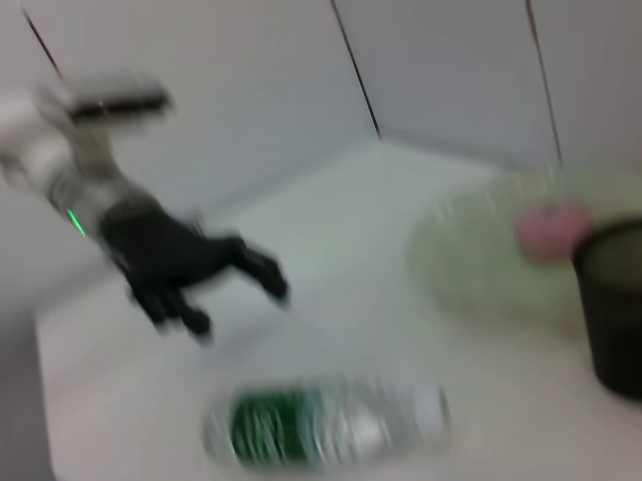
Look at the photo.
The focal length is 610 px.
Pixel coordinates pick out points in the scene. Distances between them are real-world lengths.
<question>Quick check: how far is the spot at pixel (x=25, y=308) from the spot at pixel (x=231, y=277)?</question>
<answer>roughly 29.4 cm</answer>
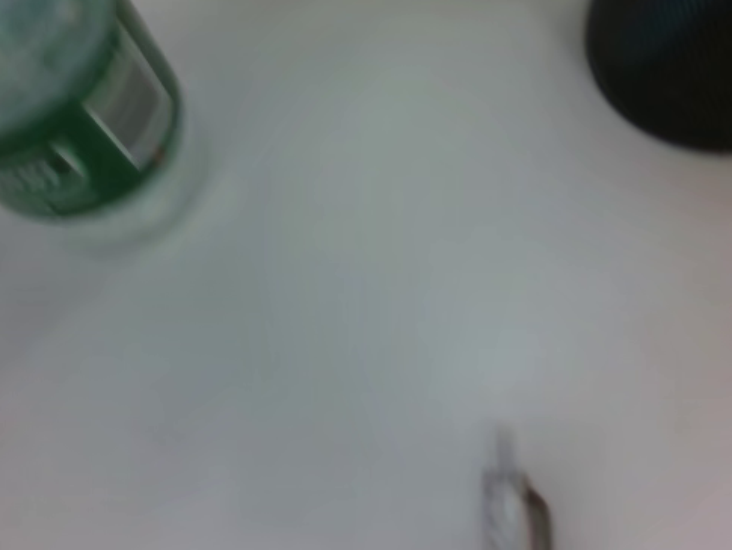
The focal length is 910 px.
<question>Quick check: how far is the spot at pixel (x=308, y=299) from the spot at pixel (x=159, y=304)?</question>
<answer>roughly 4.3 cm</answer>
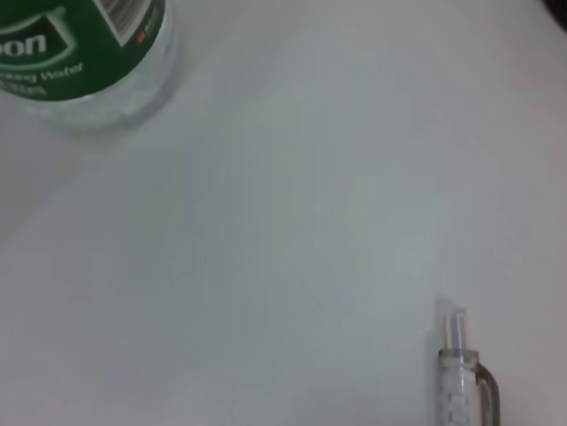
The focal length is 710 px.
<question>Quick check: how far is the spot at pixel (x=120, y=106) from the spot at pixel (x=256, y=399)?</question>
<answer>roughly 9.4 cm</answer>
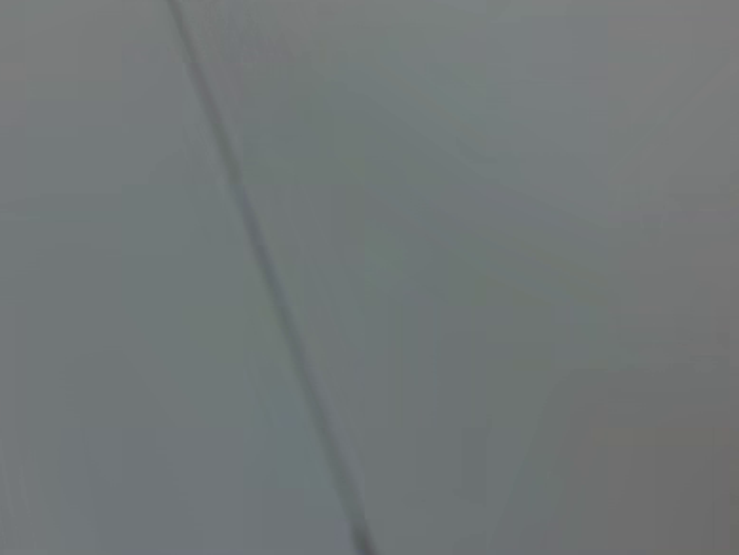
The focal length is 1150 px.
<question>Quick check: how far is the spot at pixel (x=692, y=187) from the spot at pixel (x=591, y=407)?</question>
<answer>roughly 9.1 cm</answer>
